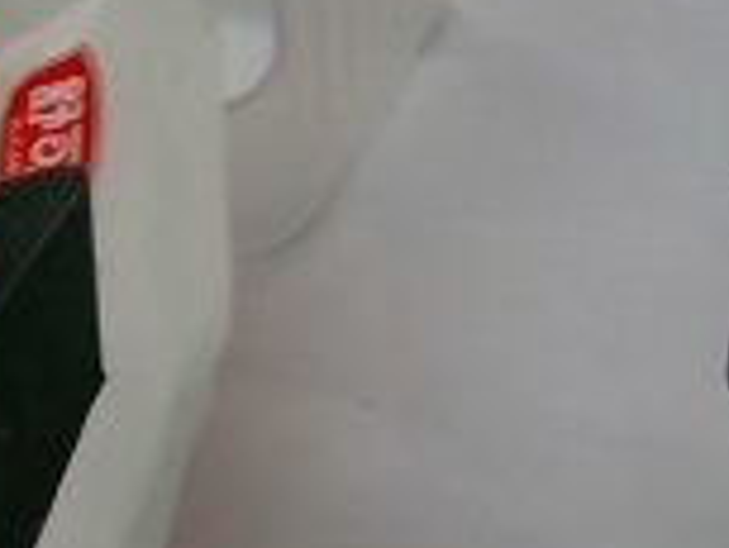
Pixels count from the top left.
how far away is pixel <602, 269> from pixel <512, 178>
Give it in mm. 35
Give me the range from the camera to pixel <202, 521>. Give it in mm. 196
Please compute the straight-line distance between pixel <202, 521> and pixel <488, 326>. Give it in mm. 71
